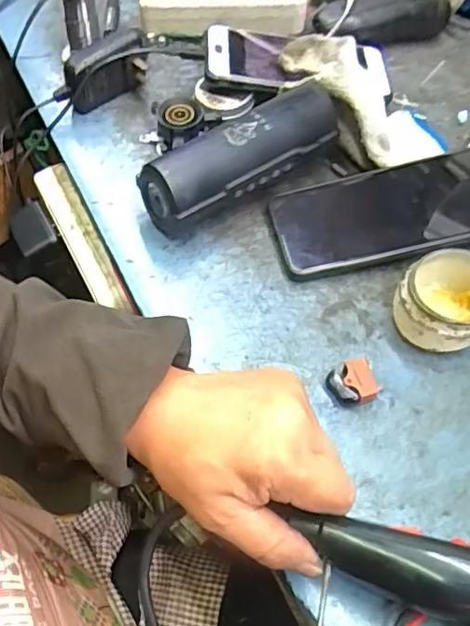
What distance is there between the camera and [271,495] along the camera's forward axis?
0.27 m

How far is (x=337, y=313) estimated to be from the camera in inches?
16.12

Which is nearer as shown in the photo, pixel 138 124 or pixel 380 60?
pixel 138 124

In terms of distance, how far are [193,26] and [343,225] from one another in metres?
0.26

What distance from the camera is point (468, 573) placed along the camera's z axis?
0.26 m

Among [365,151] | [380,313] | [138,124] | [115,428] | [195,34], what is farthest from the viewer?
[195,34]

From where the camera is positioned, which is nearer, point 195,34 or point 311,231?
point 311,231

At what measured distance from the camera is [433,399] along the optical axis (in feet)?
1.23

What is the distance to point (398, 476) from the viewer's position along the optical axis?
0.34 meters

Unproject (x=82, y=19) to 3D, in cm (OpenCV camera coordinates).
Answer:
(-14.2, -24.9, 53.1)

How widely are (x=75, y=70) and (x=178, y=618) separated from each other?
461 millimetres

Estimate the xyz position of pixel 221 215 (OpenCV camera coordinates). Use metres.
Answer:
(-0.016, -0.068, 0.451)

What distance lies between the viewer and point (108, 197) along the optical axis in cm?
45.9

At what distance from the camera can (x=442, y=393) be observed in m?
0.38

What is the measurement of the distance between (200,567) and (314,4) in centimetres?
52.1

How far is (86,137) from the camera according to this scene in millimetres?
510

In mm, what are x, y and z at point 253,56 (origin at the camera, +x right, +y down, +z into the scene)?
(7, -217, 559)

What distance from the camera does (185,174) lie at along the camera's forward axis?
415mm

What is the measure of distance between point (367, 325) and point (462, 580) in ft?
0.62

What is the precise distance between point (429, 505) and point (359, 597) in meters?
0.07

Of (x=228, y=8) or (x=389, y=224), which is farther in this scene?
(x=228, y=8)

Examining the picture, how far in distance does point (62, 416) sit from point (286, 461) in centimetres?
12.2

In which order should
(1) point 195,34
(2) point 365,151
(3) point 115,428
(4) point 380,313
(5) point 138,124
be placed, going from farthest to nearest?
(1) point 195,34 > (5) point 138,124 > (2) point 365,151 > (4) point 380,313 > (3) point 115,428
